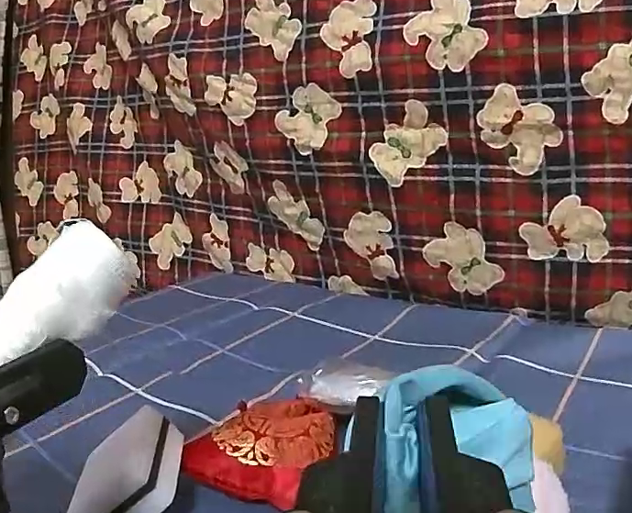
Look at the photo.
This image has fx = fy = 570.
The surface at (105, 46) lies at roughly 75.9 centimetres from the camera.
The surface at (72, 160) lies at a distance from the surface at (541, 98) of about 70.0 centimetres.
The distance from the camera to the surface at (172, 364) is 42.7 centimetres.
Between the surface at (72, 160) and the surface at (113, 492), the one that lies farther from the camera is the surface at (72, 160).
The camera sees the surface at (565, 229) at a depth of 42.7 centimetres.
The surface at (20, 215) lies at roughly 88.3 centimetres from the camera.
